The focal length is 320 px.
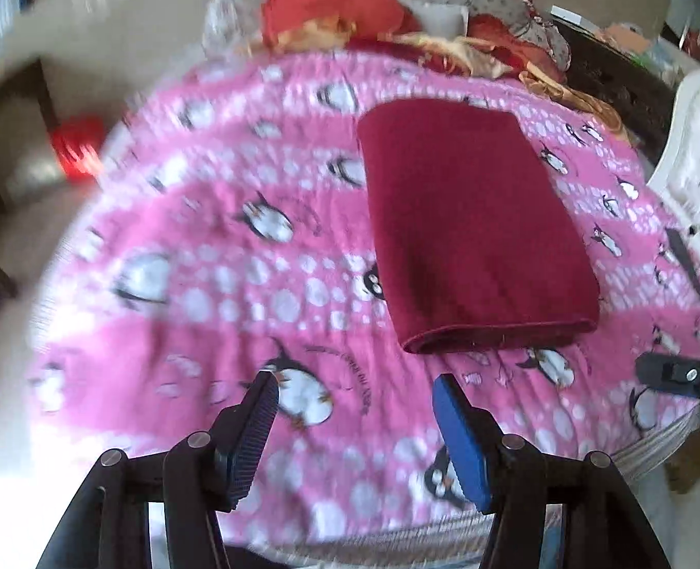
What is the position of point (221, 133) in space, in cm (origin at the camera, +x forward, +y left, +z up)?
(30.4, 14.2, 17.0)

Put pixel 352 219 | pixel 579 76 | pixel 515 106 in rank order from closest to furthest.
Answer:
pixel 352 219, pixel 515 106, pixel 579 76

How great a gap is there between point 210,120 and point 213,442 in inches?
15.56

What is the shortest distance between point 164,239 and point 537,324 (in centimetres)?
28.6

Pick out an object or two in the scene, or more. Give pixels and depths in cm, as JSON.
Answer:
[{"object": "pink penguin blanket", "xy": [214, 296], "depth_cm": 20.2}, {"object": "dark red garment", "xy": [471, 220], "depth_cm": 23.2}]

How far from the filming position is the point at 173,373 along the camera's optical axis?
162 millimetres

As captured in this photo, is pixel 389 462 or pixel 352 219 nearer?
pixel 389 462

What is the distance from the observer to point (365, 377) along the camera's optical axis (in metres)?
0.192

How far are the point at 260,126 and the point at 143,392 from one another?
297 millimetres

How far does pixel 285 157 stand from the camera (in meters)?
0.297

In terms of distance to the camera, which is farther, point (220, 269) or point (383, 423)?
point (220, 269)

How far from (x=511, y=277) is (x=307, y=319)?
0.151 m

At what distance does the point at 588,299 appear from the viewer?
0.190 metres

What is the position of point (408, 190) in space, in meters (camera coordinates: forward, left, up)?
(0.236, -0.045, 0.074)

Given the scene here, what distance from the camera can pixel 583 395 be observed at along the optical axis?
0.190 meters

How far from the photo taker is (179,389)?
0.517 feet

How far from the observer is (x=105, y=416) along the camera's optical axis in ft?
0.449

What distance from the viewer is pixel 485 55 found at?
486mm
